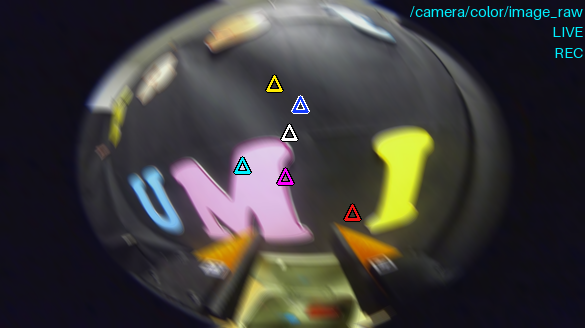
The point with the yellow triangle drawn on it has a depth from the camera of 23.9 centimetres.
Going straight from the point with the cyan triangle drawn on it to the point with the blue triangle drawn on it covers 17.7 centimetres.
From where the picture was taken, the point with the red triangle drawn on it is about 30.5 centimetres away.
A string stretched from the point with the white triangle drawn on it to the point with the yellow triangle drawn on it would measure 11.7 centimetres.
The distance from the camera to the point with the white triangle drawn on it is 26.4 centimetres.
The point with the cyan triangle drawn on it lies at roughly 29.0 centimetres from the camera.
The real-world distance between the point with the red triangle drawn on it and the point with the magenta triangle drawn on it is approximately 17.9 centimetres.
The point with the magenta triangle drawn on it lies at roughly 28.9 centimetres from the camera.
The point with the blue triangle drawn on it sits 24.6 centimetres from the camera.
